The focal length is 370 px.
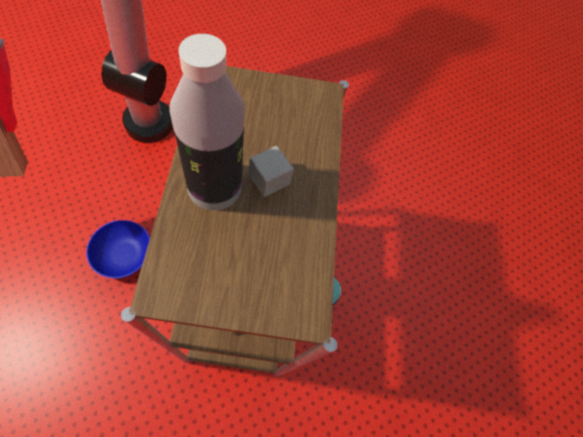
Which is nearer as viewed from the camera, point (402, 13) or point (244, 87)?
point (244, 87)

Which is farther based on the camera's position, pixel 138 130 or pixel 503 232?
pixel 503 232

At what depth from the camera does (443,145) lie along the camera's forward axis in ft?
3.553

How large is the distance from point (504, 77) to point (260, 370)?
1157mm

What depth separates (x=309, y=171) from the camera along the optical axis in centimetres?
41.6

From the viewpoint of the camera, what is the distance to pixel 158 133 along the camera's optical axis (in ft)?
3.057

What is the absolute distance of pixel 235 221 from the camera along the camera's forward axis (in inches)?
14.86

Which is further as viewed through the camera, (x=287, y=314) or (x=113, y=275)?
(x=113, y=275)

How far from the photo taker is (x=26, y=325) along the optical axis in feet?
2.383

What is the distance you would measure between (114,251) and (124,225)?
2.49 inches

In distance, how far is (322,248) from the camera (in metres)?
0.379

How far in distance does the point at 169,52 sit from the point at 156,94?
333 millimetres

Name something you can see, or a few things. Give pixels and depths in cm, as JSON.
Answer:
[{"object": "bowl", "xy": [117, 248], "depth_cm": 81.8}, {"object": "bottle", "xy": [209, 124], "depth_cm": 26.6}, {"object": "cube", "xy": [271, 170], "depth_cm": 37.1}]

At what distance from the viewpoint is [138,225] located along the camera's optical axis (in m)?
0.809

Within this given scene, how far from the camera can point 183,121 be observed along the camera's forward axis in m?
0.267

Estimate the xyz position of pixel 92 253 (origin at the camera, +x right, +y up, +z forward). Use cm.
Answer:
(-43.2, -7.6, 78.1)

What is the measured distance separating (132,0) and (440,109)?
2.860ft

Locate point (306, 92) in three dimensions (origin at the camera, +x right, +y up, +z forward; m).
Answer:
(0.017, 0.156, 0.466)
